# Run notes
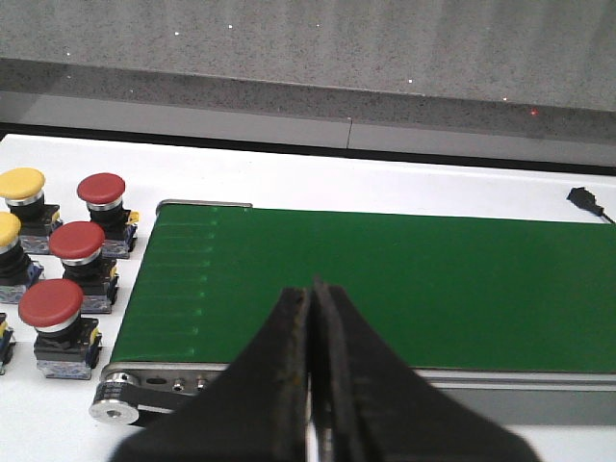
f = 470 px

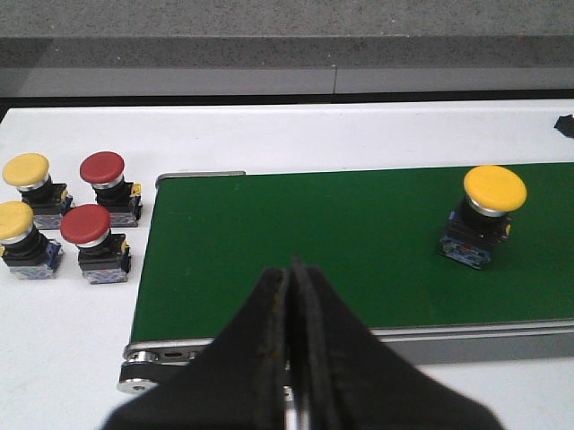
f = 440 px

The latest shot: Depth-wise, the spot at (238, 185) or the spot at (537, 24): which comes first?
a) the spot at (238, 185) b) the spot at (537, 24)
a
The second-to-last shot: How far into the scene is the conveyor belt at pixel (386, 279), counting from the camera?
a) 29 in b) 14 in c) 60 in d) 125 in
b
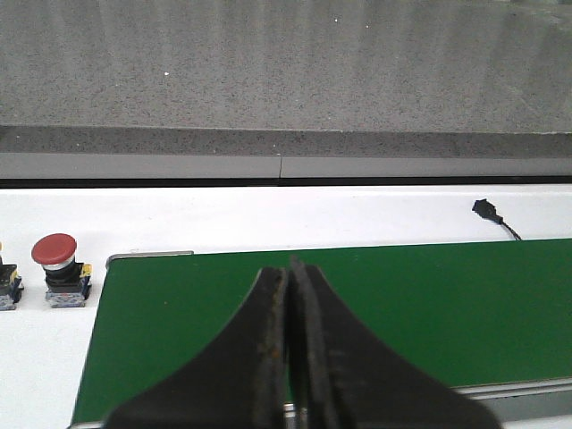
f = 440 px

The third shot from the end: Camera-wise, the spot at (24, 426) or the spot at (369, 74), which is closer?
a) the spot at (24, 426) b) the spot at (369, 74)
a
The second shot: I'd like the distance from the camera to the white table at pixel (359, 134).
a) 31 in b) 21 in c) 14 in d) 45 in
b
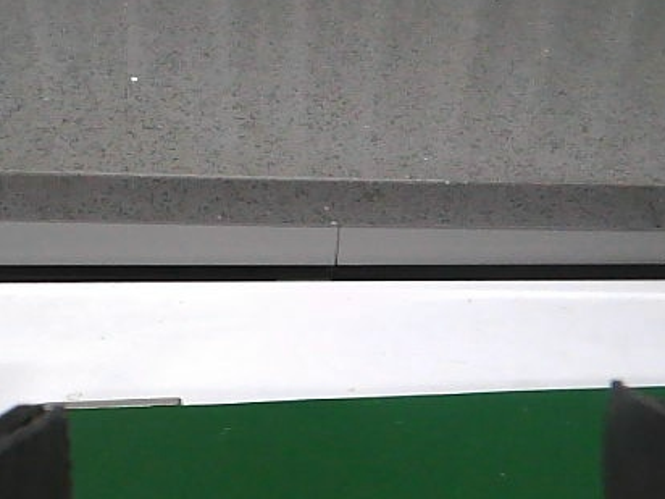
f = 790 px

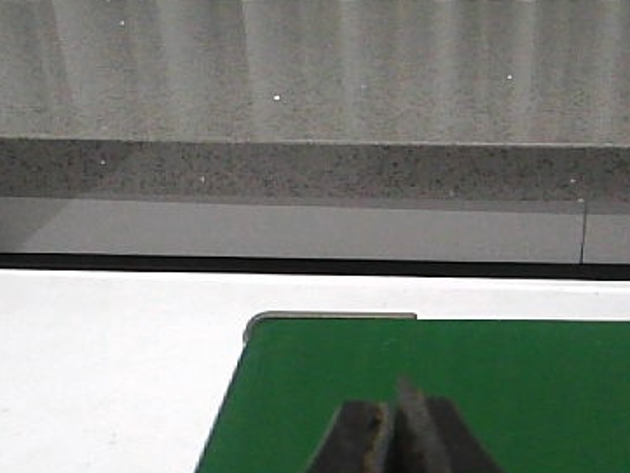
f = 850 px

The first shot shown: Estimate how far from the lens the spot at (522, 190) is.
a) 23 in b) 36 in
a
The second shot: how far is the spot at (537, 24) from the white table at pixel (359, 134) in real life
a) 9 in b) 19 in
a
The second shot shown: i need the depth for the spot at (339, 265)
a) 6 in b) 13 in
b
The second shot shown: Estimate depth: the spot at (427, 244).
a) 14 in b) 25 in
a
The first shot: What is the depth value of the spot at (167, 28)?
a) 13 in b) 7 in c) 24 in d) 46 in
c
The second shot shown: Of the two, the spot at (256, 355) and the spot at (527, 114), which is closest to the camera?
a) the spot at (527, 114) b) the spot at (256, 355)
b
